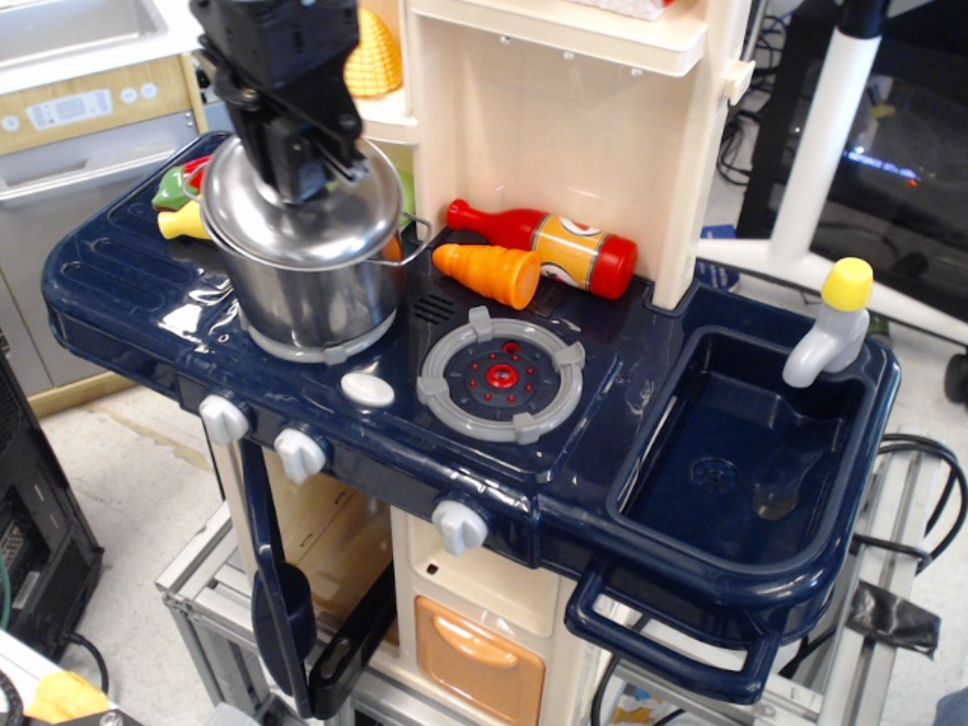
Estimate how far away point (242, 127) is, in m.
0.396
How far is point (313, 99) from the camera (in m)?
0.355
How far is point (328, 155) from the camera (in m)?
0.369
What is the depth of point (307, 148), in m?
0.375
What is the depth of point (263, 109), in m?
0.398
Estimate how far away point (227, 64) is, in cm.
38.2
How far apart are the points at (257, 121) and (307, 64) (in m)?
0.051
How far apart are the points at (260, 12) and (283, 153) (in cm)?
6.5
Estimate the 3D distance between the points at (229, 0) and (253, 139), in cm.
9.3
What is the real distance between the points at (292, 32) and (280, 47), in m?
0.007
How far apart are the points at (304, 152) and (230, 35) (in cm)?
5.1
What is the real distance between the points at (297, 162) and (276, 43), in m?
0.051
